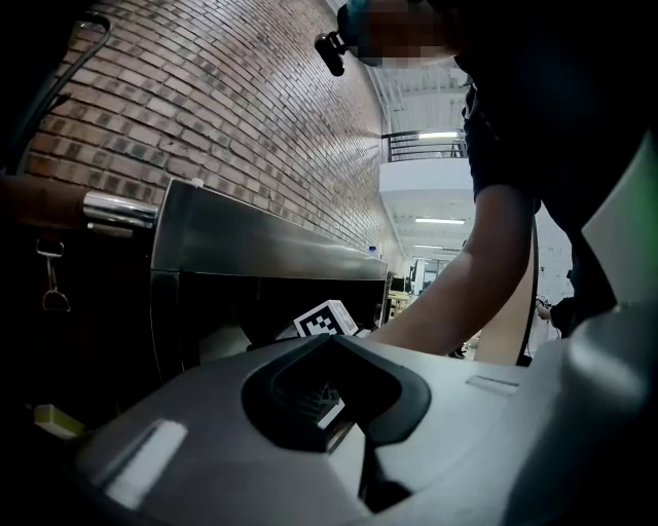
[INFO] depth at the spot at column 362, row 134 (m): 1.70
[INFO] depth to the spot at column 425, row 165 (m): 2.12
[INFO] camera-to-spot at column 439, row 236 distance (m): 4.08
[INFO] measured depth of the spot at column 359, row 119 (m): 1.61
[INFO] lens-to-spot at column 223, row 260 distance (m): 0.14
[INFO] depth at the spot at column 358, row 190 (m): 1.69
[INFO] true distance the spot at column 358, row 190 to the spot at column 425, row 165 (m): 1.56
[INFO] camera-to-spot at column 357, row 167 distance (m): 1.62
